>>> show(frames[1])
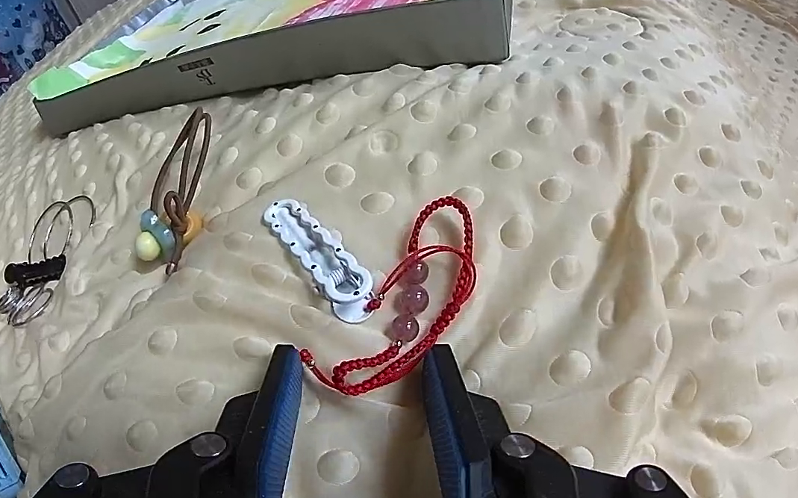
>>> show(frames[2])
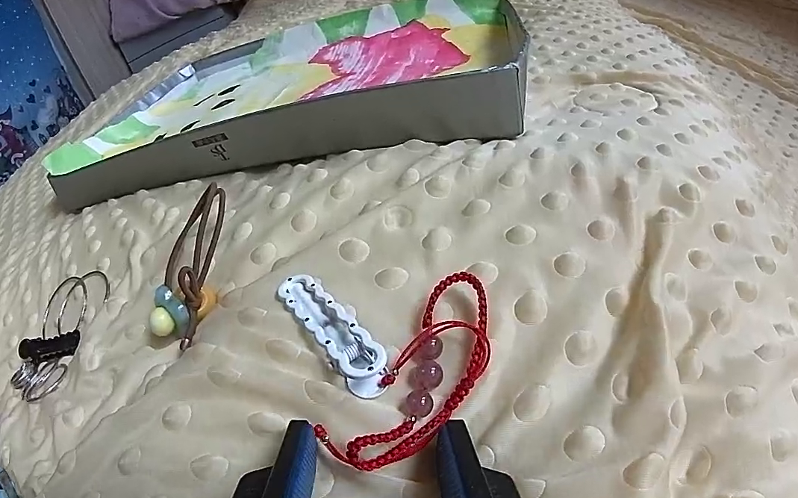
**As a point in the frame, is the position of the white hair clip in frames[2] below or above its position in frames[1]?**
below

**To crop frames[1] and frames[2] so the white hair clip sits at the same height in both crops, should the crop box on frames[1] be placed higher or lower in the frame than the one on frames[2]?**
higher

